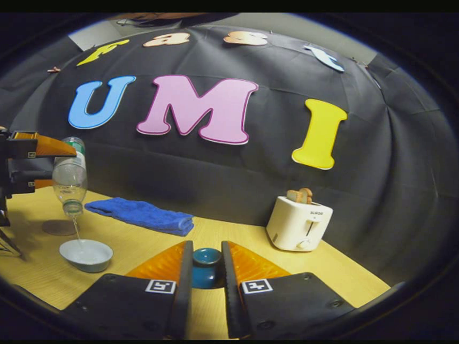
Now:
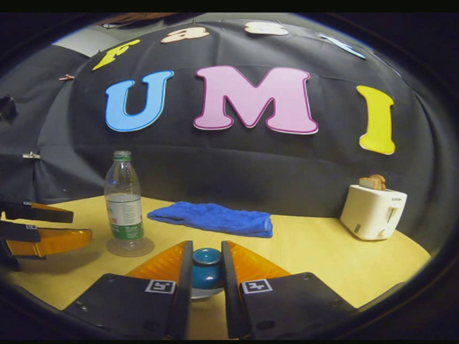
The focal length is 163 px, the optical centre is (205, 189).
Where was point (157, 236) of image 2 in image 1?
[87, 223]
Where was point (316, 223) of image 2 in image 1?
[238, 229]
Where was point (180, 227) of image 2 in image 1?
[108, 218]
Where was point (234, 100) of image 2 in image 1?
[175, 109]
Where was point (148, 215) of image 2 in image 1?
[85, 205]
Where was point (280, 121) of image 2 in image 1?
[213, 131]
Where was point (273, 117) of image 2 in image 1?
[206, 126]
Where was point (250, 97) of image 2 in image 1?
[191, 106]
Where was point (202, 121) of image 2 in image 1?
[144, 126]
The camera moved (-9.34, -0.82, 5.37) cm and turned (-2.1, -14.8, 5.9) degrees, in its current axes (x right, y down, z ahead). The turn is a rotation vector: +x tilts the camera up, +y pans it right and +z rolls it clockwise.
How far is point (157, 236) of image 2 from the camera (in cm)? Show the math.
Same point in image 1: (87, 223)
Lens distortion: too large to triangulate
Estimated depth ≈ 33.8 cm
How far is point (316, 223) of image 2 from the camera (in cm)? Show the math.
Same point in image 1: (238, 229)
Lens distortion: too large to triangulate
Estimated depth ≈ 41.1 cm
